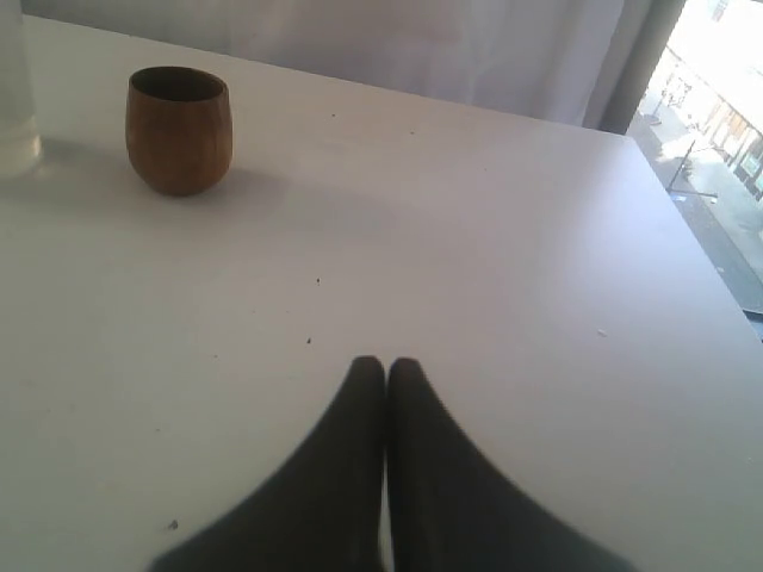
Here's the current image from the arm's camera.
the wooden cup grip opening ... 8 cm
